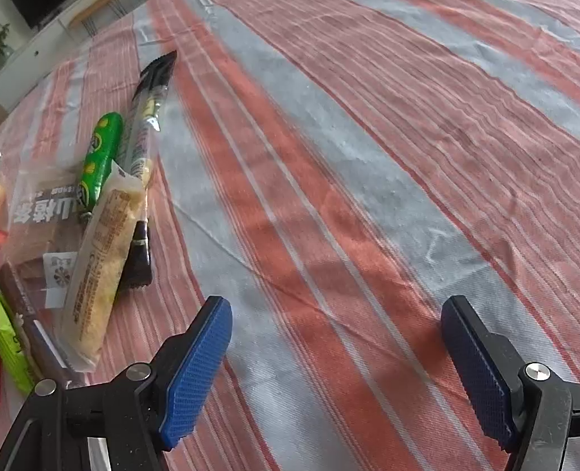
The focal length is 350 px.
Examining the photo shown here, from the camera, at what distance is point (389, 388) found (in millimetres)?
110

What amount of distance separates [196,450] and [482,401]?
10.9 centimetres

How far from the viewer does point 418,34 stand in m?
0.193

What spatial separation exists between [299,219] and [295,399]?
0.249ft

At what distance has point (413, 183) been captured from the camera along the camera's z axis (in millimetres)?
143

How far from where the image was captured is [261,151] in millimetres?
182

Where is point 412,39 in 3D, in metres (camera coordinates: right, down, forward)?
(0.078, -0.129, 0.193)

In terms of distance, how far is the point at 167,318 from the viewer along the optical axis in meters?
0.152

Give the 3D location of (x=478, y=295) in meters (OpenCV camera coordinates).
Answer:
(0.068, 0.023, 0.114)

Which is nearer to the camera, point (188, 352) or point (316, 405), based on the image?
point (188, 352)

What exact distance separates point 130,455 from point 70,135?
0.326m

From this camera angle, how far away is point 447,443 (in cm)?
9.4

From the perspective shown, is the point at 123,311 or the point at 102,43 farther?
the point at 102,43

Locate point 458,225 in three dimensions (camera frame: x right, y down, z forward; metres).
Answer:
(0.067, -0.003, 0.128)

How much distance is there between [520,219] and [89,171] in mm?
236

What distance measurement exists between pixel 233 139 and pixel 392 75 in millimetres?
100

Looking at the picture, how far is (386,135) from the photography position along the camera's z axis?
0.529 ft

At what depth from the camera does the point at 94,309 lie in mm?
144

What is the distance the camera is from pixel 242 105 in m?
0.208

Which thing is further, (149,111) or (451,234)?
(149,111)

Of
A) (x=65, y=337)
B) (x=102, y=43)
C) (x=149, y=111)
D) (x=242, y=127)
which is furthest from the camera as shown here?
(x=102, y=43)

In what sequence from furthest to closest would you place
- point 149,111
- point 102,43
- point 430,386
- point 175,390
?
point 102,43
point 149,111
point 430,386
point 175,390

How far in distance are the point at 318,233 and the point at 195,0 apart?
39.0 cm
